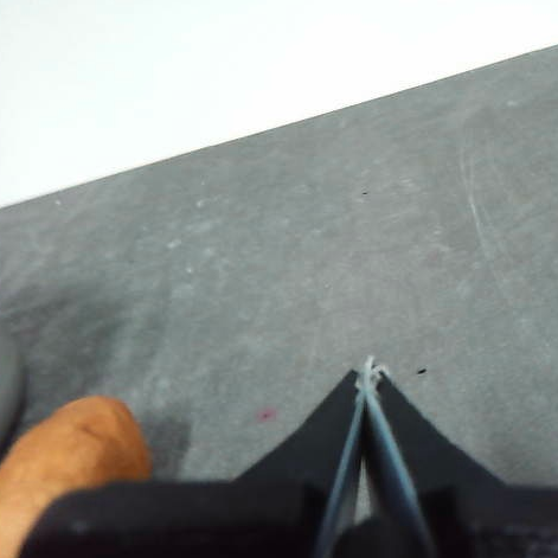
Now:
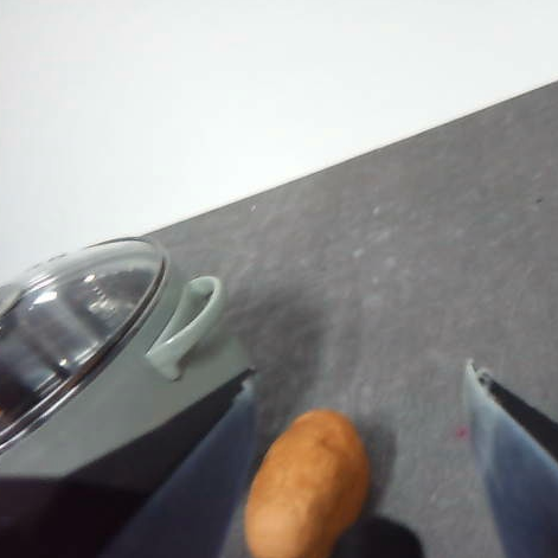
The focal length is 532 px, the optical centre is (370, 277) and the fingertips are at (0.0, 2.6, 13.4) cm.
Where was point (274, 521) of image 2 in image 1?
[5, 523]
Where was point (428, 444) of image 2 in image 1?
[226, 431]
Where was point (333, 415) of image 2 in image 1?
[105, 400]
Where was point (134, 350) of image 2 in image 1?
out of view
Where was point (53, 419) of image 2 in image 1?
out of view
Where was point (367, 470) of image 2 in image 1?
[149, 464]
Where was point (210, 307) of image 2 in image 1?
out of view
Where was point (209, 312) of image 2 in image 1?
out of view
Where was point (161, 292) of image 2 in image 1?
out of view
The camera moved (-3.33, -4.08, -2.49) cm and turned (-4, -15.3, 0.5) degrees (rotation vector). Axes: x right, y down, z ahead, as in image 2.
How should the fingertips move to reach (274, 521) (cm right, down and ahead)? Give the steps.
In image 1: (5, 523)
Lens distortion: small
Without the rotation = (5, 523) rotated by (4, 15.3, -0.5) degrees = (193, 454)
Parallax in x = 193 − 274 = -81 px
Pixels from centre = 193 − 370 = -177 px
Depth = (focal length × move right − pixels from centre × move ahead) ÷ parallax = (532 × (-3.33) − (-177) × (-2.49)) ÷ (-81) = (-1771.56 − 440.73) ÷ (-81) = -2212.29 ÷ (-81) = 27.3 cm
Right of the camera = (x − centre x) × depth ÷ focal length = (274 − 370) × 27.3 ÷ 532 = -4.9 cm
Down from the camera = (y − centre y) × depth ÷ focal length = (521 − 277) × 27.3 ÷ 532 = 12.5 cm
Offset = (right, down, depth) − fingertips = (-4.9, 12.5, 27.3) − (0.0, 2.6, 13.4) = (-4.9, 9.9, 13.9) cm
Would the fingertips close on that exact spot? no
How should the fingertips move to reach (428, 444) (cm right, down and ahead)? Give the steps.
In image 1: (226, 431)
Lens distortion: small
Without the rotation = (226, 431) rotated by (4, 15.3, -0.5) degrees = (374, 387)
Parallax in y = 387 − 444 = -57 px
Pixels from centre = 387 − 277 = 110 px
Depth = (focal length × move down − pixels from centre × move ahead) ÷ parallax = (532 × (-4.08) − 110 × (-2.49)) ÷ (-57) = (-2170.56 − (-273.9)) ÷ (-57) = -1896.66 ÷ (-57) = 33.3 cm
Right of the camera = (x − centre x) × depth ÷ focal length = (428 − 370) × 33.3 ÷ 532 = 3.6 cm
Down from the camera = (y − centre y) × depth ÷ focal length = (444 − 277) × 33.3 ÷ 532 = 10.5 cm
Offset = (right, down, depth) − fingertips = (3.6, 10.5, 33.3) − (0.0, 2.6, 13.4) = (3.6, 7.9, 19.9) cm
Would the fingertips close on that exact spot? no
